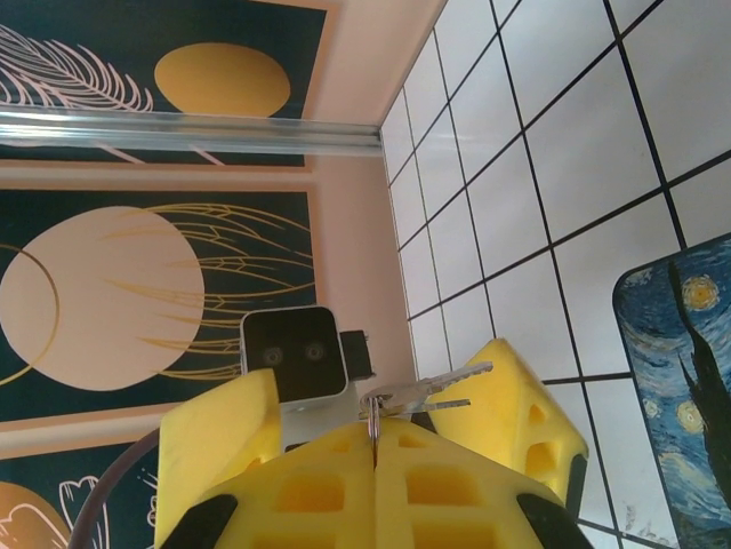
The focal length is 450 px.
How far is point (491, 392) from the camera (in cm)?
12.3
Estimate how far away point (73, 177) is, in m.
0.629
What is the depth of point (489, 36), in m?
0.405
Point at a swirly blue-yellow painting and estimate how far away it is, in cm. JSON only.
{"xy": [674, 302], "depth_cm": 17.1}
